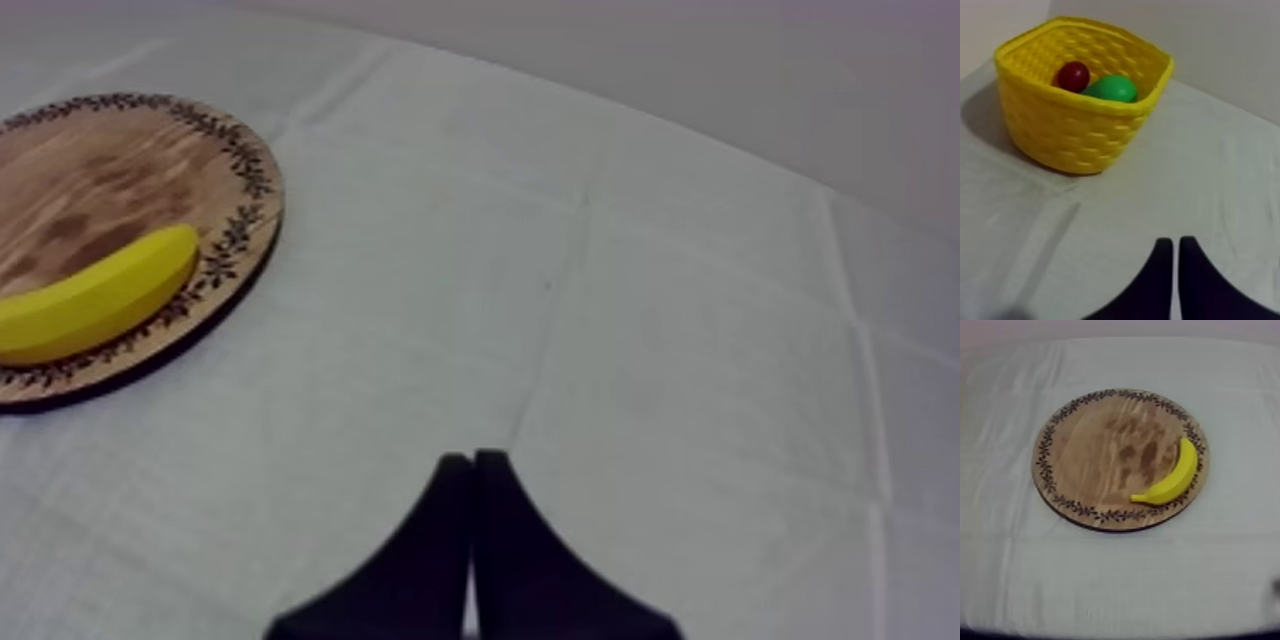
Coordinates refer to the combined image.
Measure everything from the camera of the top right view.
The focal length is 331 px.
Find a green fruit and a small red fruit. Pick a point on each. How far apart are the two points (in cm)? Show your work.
Green fruit: pixel (1110, 87), depth: about 40.9 cm
Small red fruit: pixel (1072, 75), depth: about 43.9 cm
Gap in the image plane: about 6.7 cm
Depth gap = 43.9 - 40.9 = 3.0 cm
Total distance = sqrt(gap in the image plane^2 + depth gap^2) = sqrt(6.7^2 + 3.0^2) = 7.3 cm
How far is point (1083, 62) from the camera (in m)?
0.456
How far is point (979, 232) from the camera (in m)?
0.265
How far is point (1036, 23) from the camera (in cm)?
57.1
